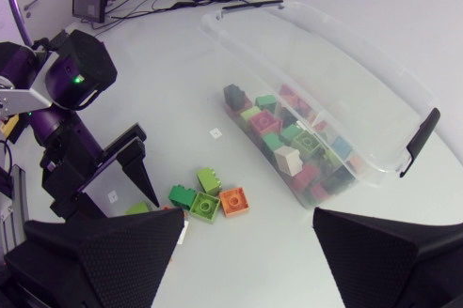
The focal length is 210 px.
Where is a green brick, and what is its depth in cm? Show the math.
Pixel: (206, 203)
Edges: (193, 202), (217, 211)
Size in pixels = √((217 - 193)² + (211 - 202)²) = 26 px
Real size ≈ 3.3 cm
Depth = focal length · real size / size in pixels = 210 · 3.3 / 26 = 26.7 cm
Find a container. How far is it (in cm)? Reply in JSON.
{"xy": [363, 102], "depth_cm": 28.3}
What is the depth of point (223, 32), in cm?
20.2
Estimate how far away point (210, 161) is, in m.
0.322
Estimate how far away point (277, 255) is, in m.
0.256
